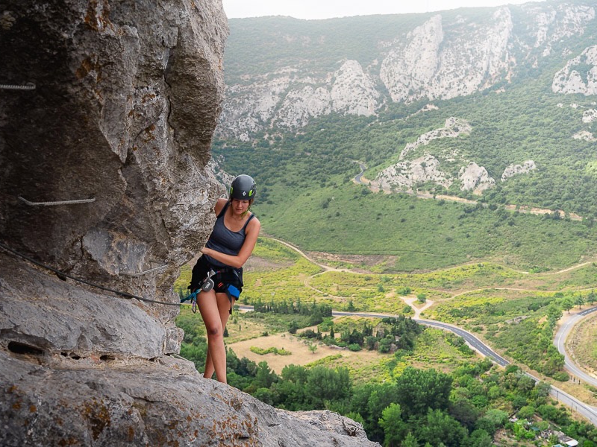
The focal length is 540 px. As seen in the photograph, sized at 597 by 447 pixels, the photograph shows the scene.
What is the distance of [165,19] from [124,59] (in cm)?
94

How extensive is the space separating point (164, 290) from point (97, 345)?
2.94m

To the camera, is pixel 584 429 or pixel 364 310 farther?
pixel 364 310

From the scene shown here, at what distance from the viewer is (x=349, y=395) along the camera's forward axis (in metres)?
43.6

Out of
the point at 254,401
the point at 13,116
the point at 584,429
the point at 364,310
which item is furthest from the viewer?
the point at 364,310

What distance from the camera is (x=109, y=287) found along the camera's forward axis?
709 centimetres

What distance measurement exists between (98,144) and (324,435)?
209 inches

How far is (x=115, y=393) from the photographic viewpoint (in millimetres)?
4813

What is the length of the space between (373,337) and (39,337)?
56.7 meters

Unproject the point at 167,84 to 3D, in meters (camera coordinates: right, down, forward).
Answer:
(-1.59, -1.69, 6.66)

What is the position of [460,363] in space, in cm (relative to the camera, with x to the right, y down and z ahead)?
(1622, 1405, 5425)

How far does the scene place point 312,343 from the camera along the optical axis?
195 ft

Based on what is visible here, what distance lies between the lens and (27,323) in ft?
17.1

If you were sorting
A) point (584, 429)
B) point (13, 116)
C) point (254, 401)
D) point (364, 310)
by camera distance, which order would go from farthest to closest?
point (364, 310), point (584, 429), point (254, 401), point (13, 116)

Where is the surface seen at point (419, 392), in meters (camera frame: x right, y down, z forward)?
(9.56, 13.38, 42.67)

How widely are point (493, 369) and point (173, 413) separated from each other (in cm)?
5377

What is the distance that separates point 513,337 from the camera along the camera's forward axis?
60.2m

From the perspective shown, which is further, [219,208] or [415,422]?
[415,422]

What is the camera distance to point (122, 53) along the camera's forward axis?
17.4 feet

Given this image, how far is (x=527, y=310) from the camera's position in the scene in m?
66.3

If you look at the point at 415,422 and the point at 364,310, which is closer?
the point at 415,422

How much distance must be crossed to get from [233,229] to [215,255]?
0.53 metres

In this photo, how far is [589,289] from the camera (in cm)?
7077
